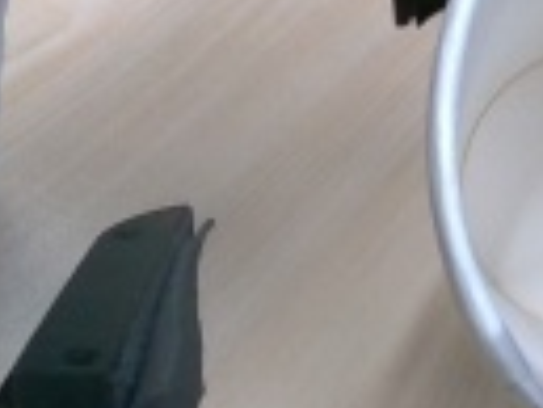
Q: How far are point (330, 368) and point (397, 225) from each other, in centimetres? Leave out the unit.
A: 5.1
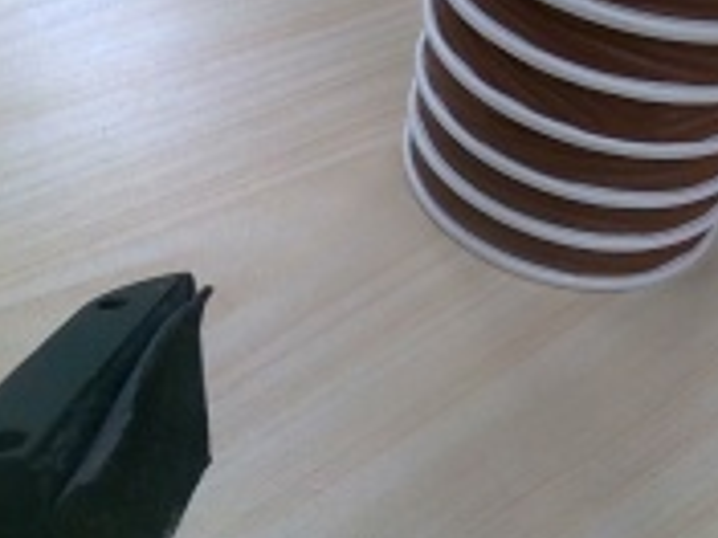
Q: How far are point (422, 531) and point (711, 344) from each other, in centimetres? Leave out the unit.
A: 8.8
